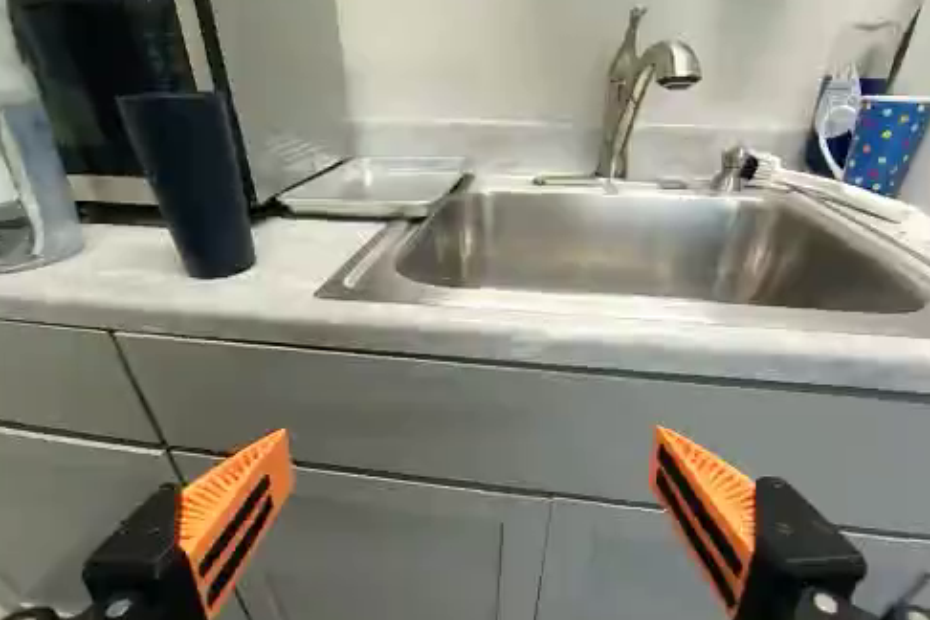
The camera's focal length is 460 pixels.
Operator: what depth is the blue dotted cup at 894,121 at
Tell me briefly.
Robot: Maybe 60.6 centimeters.
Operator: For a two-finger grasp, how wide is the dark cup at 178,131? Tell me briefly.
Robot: I'd put it at 7.8 centimeters.
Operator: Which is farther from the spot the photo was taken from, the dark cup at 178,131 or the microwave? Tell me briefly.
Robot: The microwave is further.
